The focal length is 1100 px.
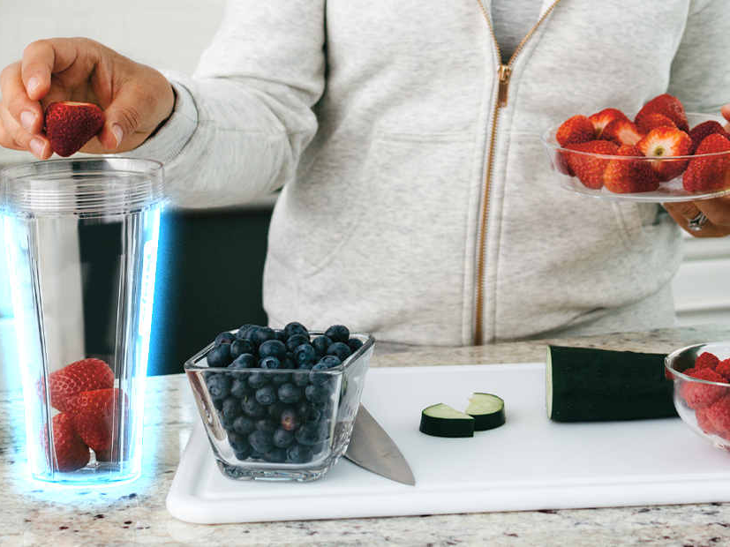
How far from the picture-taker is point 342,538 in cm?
71

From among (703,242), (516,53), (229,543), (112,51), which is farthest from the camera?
(703,242)

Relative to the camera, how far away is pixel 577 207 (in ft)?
4.16

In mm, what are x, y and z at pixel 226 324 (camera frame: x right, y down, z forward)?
(-255, 94, 2025)

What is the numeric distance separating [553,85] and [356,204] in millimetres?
264

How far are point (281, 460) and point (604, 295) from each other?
2.06 feet

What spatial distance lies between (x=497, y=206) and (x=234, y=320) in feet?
2.92

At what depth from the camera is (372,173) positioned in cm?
127

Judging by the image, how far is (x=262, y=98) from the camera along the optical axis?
1.18 m

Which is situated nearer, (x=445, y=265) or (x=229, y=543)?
(x=229, y=543)

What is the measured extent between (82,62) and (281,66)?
35 centimetres

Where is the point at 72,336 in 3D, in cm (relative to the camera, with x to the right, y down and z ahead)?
(-21, 4, 78)

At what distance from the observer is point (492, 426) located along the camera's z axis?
2.87 feet

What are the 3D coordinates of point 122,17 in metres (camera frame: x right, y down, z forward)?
(-0.55, -0.58, 2.51)

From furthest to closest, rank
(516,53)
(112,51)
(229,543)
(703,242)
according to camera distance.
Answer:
1. (703,242)
2. (516,53)
3. (112,51)
4. (229,543)

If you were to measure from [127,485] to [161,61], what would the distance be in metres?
1.90

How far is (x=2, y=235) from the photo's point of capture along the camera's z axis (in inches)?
31.7

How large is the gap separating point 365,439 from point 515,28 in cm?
60

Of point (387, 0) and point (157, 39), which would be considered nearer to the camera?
point (387, 0)

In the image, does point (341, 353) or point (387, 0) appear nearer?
point (341, 353)

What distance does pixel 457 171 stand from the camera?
1238mm

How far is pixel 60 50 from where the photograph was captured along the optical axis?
87cm

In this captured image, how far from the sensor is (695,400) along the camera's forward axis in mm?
790
